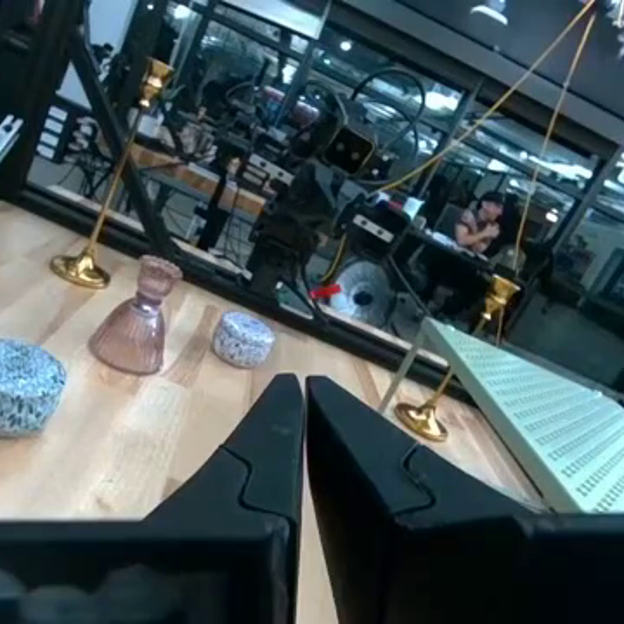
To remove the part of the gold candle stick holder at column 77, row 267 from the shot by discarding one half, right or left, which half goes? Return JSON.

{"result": "left"}

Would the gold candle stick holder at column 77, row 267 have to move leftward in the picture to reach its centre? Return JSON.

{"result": "no"}

